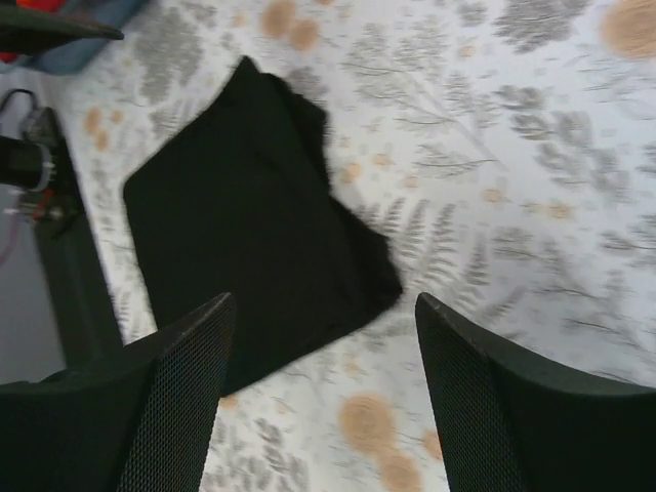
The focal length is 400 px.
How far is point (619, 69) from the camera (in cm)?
23.8
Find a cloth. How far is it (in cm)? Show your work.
Position in the image: (233, 212)
Endpoints: (195, 121), (305, 353)
Size in the image = √((305 - 195)² + (353 - 121)²) = 257 px
Actual size ≈ 22.8 cm
Distance = focal length × actual size / size in the image = 400 × 22.8 / 257 = 35.5 cm
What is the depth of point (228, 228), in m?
0.350
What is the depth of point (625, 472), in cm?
5.0
